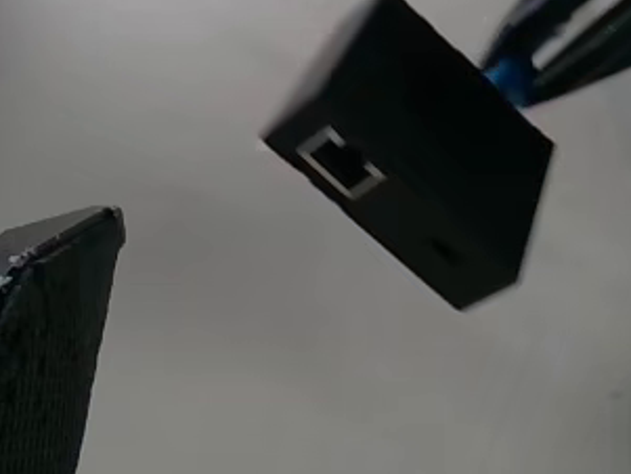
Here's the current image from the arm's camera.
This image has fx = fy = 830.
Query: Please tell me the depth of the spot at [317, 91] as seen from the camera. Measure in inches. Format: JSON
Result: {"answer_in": 5.5}
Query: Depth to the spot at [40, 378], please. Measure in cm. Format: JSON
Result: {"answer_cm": 7.7}
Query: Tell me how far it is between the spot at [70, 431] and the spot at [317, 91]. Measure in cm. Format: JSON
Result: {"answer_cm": 7.5}
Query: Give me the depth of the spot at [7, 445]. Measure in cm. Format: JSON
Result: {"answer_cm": 7.1}
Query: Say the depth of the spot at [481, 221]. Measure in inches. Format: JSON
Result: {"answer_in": 6.0}
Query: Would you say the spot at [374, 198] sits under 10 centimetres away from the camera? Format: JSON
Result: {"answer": false}
